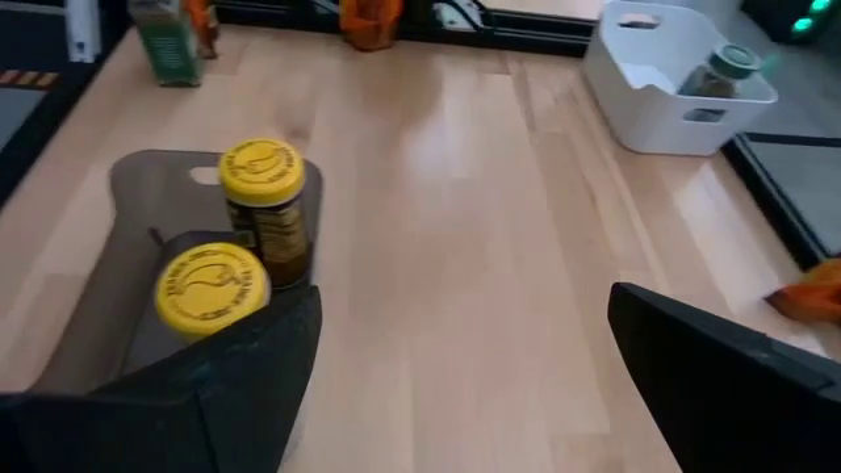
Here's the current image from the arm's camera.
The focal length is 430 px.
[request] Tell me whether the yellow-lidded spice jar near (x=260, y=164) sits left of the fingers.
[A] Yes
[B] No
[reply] [A]
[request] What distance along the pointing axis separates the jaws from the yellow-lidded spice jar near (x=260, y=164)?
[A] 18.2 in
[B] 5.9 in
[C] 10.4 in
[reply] [B]
